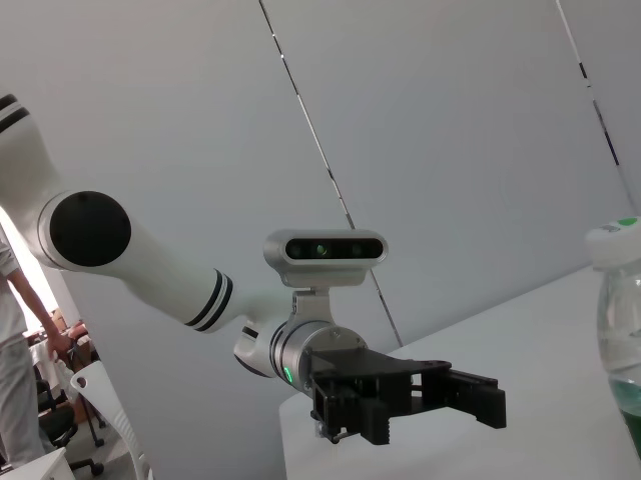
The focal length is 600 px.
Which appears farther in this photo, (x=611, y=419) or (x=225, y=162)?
(x=225, y=162)

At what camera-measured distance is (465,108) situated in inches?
34.92

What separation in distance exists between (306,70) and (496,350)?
0.46 metres

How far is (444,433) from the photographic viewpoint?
579 mm

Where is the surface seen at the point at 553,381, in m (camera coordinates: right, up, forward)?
(0.221, -0.137, 0.597)

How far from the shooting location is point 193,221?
0.87m

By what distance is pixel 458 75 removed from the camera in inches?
34.69

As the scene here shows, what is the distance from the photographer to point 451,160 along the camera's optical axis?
0.89 metres

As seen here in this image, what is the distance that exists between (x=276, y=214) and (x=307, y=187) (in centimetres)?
6.0

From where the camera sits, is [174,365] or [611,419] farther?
[174,365]

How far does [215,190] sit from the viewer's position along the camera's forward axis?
873 millimetres

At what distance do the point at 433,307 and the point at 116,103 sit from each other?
542 millimetres

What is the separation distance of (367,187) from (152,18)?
1.245ft

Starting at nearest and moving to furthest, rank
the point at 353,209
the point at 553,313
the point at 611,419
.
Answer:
the point at 611,419
the point at 553,313
the point at 353,209

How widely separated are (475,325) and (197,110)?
1.634 feet

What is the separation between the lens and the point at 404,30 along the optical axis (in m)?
0.87

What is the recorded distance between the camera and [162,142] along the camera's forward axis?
0.86 meters

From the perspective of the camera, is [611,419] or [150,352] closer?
[611,419]

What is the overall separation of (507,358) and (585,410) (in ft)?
0.59

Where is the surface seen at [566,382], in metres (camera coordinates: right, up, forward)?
(0.228, -0.135, 0.584)

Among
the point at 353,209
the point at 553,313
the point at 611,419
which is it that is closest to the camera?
the point at 611,419

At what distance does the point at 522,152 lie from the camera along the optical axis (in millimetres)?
899

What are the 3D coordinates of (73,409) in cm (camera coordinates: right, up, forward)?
(-158.8, -105.6, 383.5)
